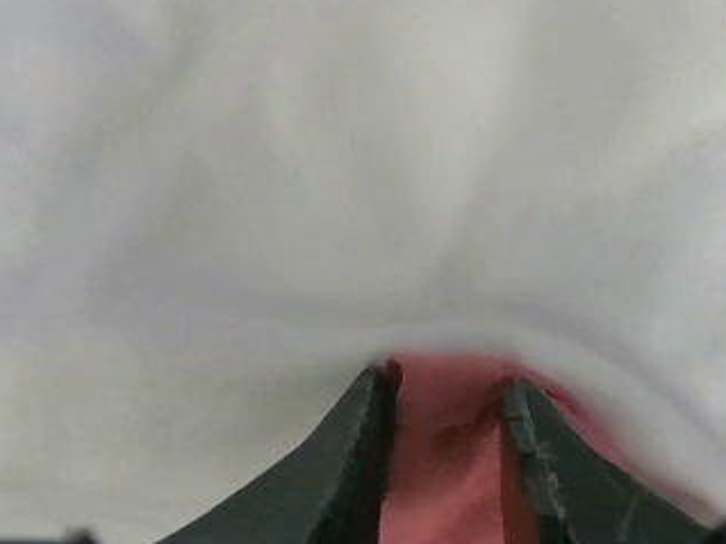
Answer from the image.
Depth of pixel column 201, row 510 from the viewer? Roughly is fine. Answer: About 16 centimetres
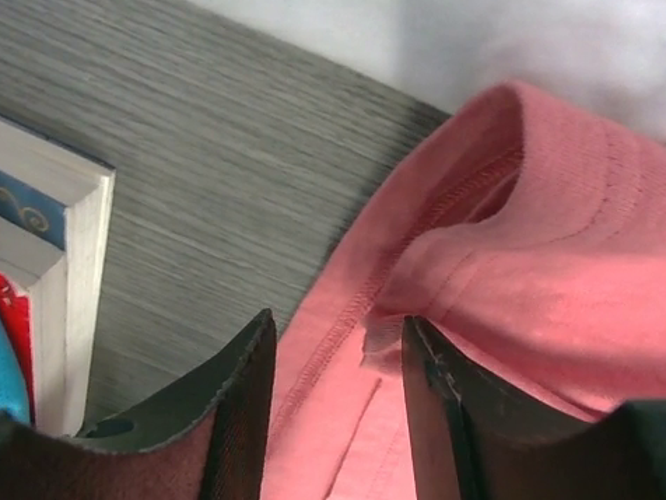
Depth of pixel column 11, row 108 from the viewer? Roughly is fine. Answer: About 16 centimetres
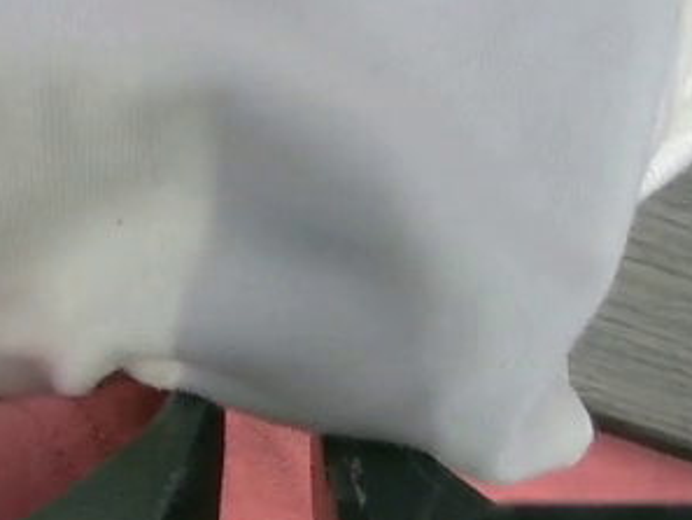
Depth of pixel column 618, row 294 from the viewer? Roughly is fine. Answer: About 15 centimetres
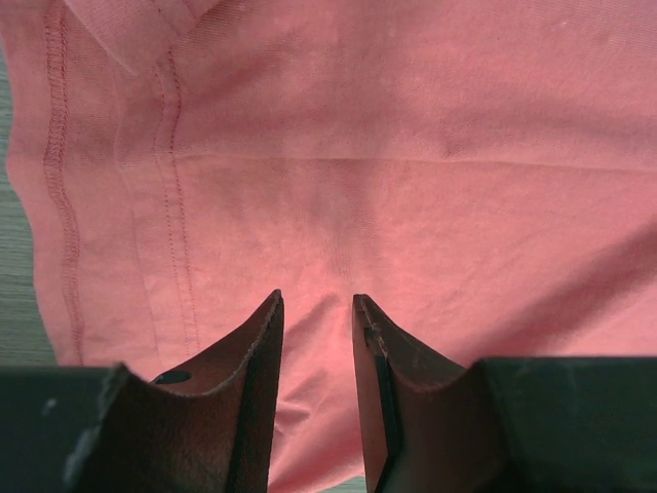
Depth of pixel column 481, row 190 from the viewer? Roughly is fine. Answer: About 18 centimetres
